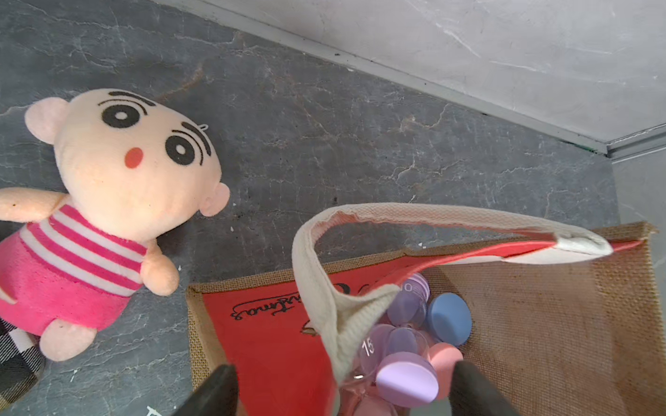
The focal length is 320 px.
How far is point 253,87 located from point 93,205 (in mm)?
204

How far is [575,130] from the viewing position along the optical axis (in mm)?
590

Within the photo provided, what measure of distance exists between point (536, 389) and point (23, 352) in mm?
371

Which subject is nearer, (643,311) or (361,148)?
(643,311)

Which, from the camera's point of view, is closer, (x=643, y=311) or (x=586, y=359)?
(x=643, y=311)

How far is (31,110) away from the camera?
23.2 cm

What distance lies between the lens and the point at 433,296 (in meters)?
0.284

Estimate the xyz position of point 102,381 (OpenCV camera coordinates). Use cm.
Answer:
(-19.2, 13.6, 27.2)

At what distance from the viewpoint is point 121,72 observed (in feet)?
1.043

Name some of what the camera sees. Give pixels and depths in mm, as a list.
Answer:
- doll [114,209]: 227 mm

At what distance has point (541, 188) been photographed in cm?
52.4

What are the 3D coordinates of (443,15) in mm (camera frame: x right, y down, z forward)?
(132, -213, 368)

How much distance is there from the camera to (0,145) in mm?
275

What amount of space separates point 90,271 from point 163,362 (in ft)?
0.352

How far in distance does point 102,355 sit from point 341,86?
1.184 feet

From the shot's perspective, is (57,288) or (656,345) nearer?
(656,345)

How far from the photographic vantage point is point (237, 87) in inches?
14.08

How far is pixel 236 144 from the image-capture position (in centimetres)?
34.6
